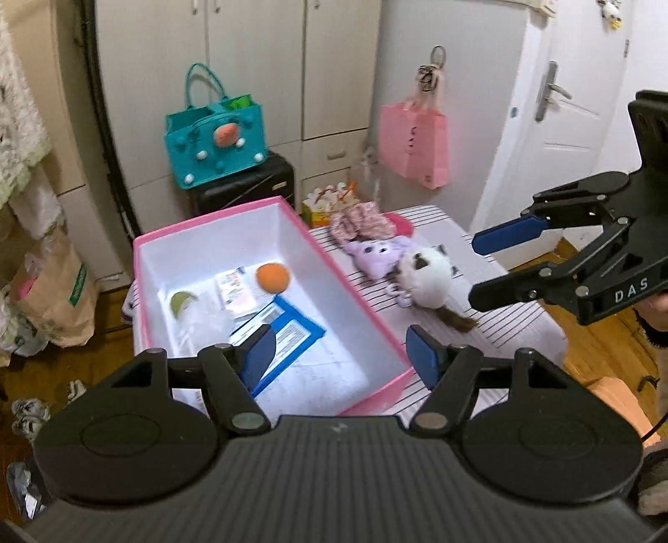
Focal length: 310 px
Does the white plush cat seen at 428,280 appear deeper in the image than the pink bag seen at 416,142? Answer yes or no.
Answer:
no
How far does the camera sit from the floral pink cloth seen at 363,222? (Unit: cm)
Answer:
Looks like 45.4 cm.
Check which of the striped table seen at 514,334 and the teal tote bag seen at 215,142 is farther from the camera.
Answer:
The farther one is the teal tote bag.
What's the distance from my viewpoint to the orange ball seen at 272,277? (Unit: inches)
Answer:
I'd say 15.8 in.
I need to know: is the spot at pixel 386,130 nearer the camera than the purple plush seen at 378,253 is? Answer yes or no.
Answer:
no
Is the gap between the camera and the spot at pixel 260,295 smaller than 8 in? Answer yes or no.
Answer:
no
